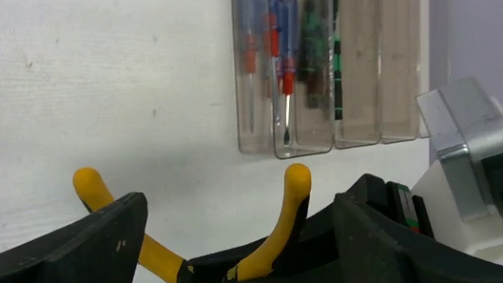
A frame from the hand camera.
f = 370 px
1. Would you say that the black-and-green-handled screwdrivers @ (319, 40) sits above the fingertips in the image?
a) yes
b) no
a
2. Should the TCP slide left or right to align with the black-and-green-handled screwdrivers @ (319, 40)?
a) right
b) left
a
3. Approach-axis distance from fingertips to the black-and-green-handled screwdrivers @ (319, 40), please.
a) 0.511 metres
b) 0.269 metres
b
